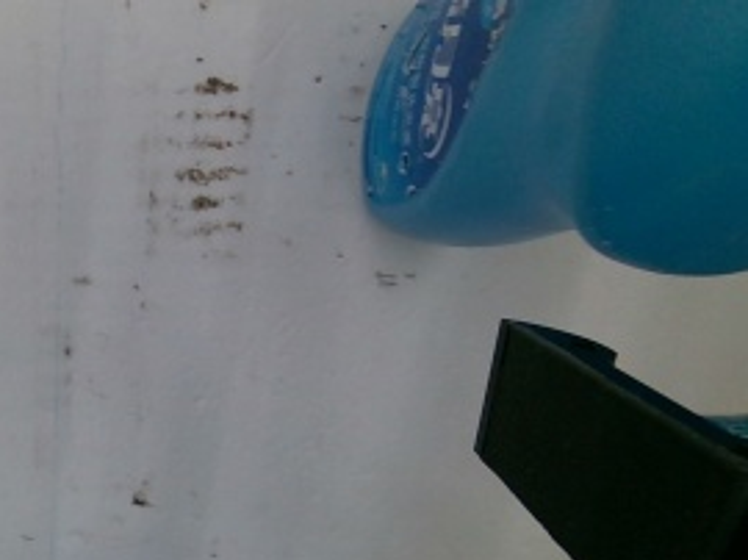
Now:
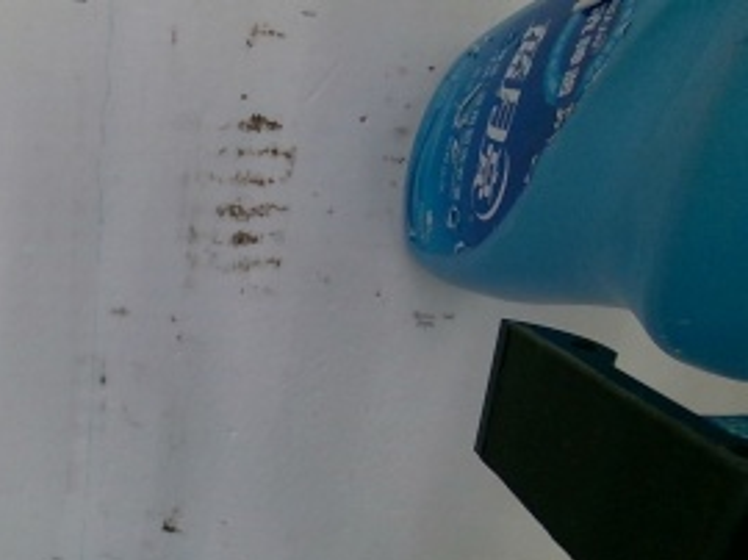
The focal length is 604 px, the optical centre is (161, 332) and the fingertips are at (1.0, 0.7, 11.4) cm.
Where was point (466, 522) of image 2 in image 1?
[435, 485]
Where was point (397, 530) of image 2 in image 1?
[367, 496]
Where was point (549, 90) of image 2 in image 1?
[485, 15]
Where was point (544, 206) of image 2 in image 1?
[484, 129]
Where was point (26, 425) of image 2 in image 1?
out of view
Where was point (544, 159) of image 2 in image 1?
[482, 82]
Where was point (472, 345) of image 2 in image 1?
[434, 302]
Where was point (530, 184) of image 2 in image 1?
[470, 109]
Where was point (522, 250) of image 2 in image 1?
[466, 179]
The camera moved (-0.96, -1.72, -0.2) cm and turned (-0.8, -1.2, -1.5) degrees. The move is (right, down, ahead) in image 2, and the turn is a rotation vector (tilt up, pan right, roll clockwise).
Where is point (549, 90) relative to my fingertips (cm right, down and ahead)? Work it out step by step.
In image 1: (485, 15)
Lens distortion: small
Without the rotation = (485, 15) rotated by (0.8, 1.2, 1.5) degrees = (512, 9)
Parallax in y = 9 - 90 = -81 px
Pixels from centre = 9 - 332 = -323 px
Depth = (focal length · move down - pixels from centre · move ahead) / parallax = (604 · (-1.72) - (-323) · (-0.2)) / (-81) = (-1038.88 - 64.6) / (-81) = -1103.48 / (-81) = 13.6 cm
Right of the camera ≈ 8.9 cm
Down from the camera ≈ -5.5 cm
Offset = (right, down, depth) - fingertips = (8.9, -5.5, 13.6) - (1.0, 0.7, 11.4) = (7.9, -6.2, 2.2) cm
Between the fingers? no
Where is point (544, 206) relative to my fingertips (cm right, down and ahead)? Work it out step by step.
In image 1: (484, 129)
Lens distortion: small
Without the rotation = (484, 129) rotated by (0.8, 1.2, 1.5) degrees = (507, 126)
Parallax in y = 126 - 206 = -80 px
Pixels from centre = 126 - 332 = -206 px
Depth = (focal length · move down - pixels from centre · move ahead) / parallax = (604 · (-1.72) - (-206) · (-0.2)) / (-80) = (-1038.88 - 41.2) / (-80) = -1080.08 / (-80) = 13.5 cm
Right of the camera ≈ 8.7 cm
Down from the camera ≈ -2.9 cm
Offset = (right, down, depth) - fingertips = (8.7, -2.9, 13.5) - (1.0, 0.7, 11.4) = (7.7, -3.6, 2.1) cm
Between the fingers? no
